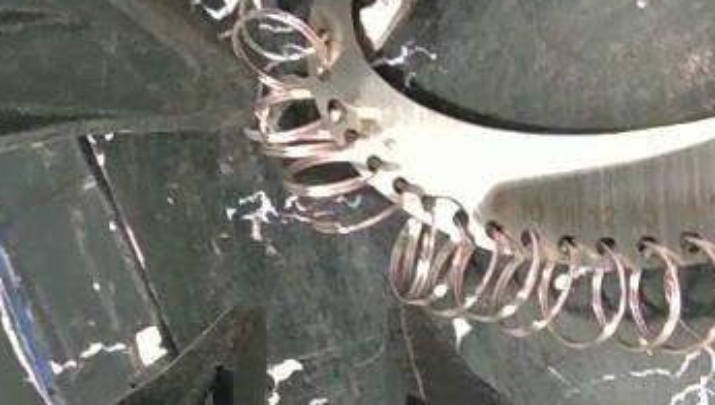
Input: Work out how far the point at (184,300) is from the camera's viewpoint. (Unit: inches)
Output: Depth: 10.2 in.
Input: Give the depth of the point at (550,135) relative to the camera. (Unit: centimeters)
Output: Close to 18.0 cm.
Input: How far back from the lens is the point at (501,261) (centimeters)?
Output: Somewhere near 19.0 cm.
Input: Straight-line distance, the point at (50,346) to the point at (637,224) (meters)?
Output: Roughly 0.212 m in a straight line.
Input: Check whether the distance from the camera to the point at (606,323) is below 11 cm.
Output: Nope.
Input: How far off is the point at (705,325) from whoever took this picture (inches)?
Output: I'd estimate 6.8 in.
